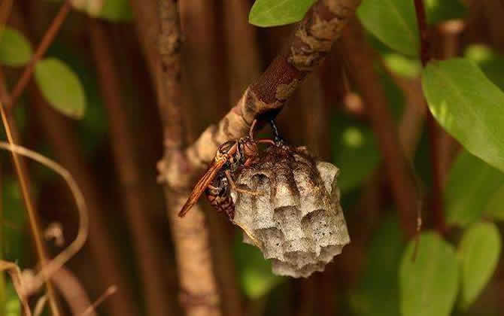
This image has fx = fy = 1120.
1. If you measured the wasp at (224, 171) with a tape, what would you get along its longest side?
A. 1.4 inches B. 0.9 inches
B
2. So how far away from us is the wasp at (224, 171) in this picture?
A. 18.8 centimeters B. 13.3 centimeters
A
